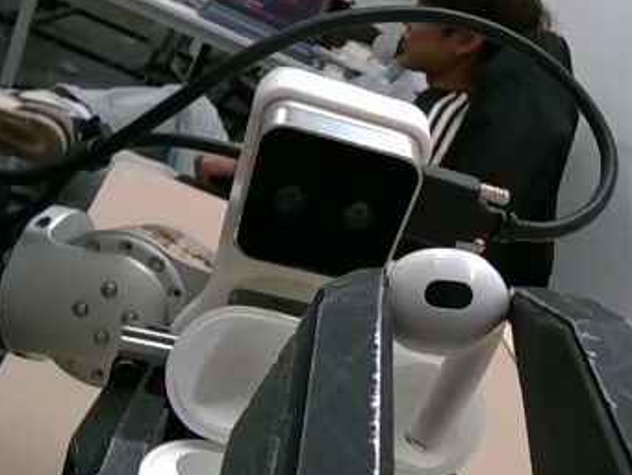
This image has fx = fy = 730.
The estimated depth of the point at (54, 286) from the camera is 0.266 metres.
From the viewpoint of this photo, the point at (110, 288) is 0.264 metres away.
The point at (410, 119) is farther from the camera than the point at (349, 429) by 0.117 metres.
